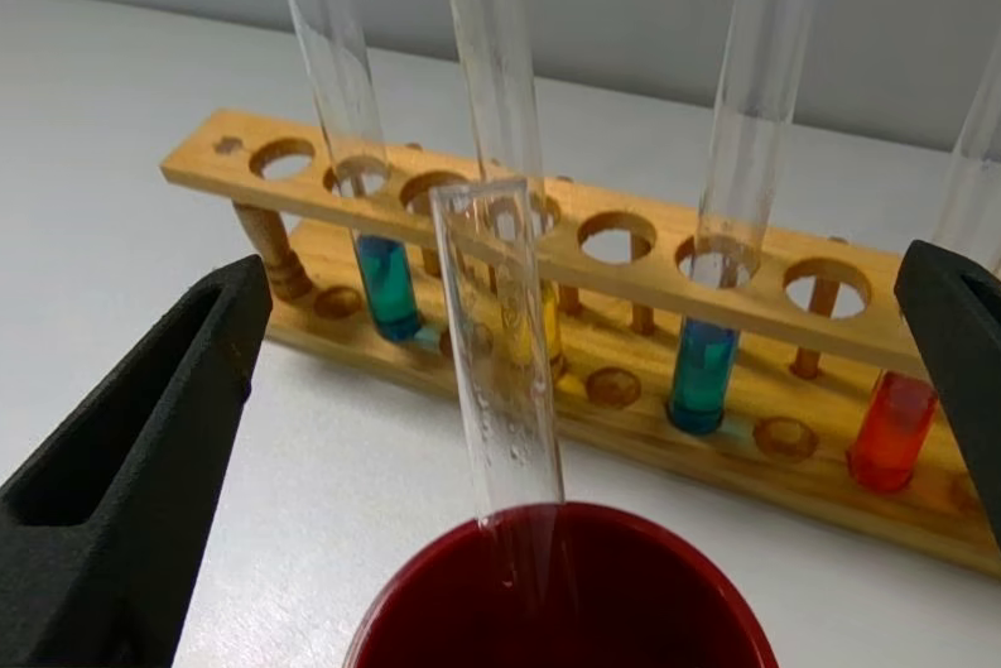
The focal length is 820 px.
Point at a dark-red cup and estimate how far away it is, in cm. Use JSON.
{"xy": [650, 659], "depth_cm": 19.1}
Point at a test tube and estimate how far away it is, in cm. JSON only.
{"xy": [359, 131], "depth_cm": 24.7}
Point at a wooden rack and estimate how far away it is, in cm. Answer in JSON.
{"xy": [774, 451], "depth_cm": 26.9}
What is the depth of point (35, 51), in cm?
54.0
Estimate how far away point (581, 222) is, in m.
0.24
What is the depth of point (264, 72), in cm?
49.5
